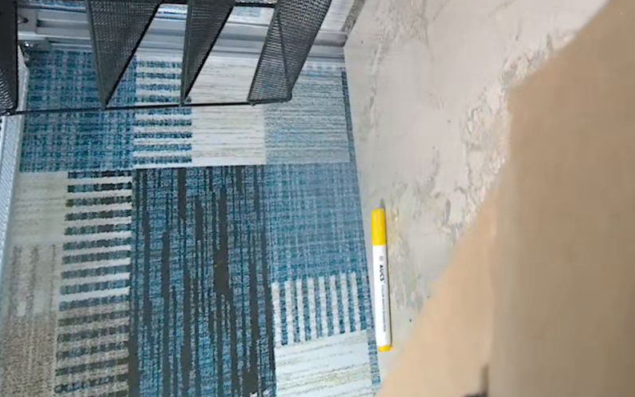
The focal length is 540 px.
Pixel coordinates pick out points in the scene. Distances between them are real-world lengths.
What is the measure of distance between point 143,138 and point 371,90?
0.950 feet

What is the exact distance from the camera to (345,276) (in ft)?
2.462

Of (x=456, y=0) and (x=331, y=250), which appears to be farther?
(x=331, y=250)

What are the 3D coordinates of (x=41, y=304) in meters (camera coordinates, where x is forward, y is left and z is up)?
(0.695, 0.267, -0.095)

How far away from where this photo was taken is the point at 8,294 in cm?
69.3

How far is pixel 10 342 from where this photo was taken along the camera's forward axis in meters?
0.684

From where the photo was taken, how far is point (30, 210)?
716 mm

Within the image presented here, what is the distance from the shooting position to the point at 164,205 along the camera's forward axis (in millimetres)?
738

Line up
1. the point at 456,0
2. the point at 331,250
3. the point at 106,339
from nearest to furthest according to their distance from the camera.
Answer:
the point at 456,0
the point at 106,339
the point at 331,250

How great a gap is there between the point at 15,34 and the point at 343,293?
434mm

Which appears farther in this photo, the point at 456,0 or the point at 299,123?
the point at 299,123

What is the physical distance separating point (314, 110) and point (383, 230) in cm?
25.5

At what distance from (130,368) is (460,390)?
627 mm

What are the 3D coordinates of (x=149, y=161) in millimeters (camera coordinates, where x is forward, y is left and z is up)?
(749, 189, 48)

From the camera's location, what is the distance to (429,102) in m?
0.482

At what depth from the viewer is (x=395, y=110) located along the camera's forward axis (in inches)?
22.37

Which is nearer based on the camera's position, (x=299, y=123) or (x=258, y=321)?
(x=258, y=321)

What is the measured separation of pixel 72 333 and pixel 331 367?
0.274 meters

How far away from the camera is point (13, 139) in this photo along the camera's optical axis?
69.5cm

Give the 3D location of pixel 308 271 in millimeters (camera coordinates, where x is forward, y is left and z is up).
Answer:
(745, 2, -84)

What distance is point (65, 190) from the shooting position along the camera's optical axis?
726 millimetres

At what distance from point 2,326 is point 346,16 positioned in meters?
0.467

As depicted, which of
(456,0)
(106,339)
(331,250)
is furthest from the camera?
(331,250)
